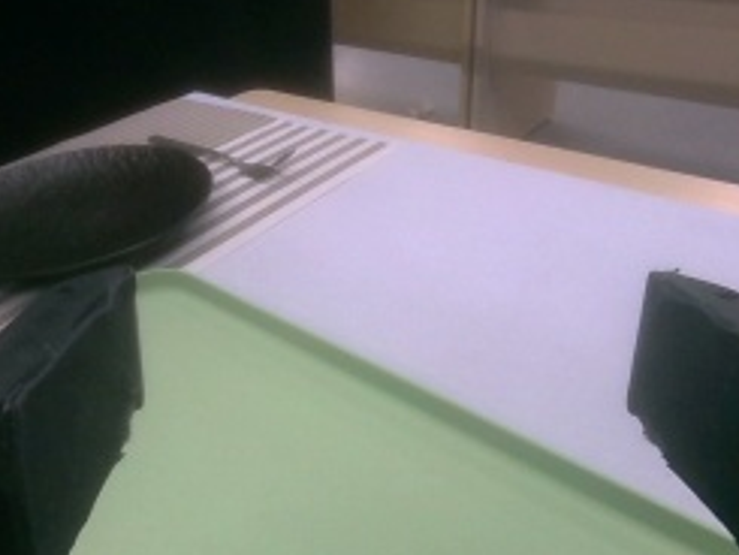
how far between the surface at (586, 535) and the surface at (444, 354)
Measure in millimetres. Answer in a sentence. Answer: It's about 123 mm.
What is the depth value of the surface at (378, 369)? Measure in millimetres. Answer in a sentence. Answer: The camera is 330 mm from the surface at (378, 369).
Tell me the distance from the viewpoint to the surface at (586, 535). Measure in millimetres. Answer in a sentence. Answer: I'd estimate 262 mm.
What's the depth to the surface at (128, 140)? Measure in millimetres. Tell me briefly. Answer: Close to 638 mm.
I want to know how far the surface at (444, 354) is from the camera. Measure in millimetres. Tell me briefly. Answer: Somewhere near 361 mm.
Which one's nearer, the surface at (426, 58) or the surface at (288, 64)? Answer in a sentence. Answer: I'd say the surface at (288, 64).
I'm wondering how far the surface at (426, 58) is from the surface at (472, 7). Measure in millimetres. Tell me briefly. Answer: Looks like 161 mm.
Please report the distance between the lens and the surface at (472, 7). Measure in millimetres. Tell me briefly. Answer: Approximately 1316 mm.
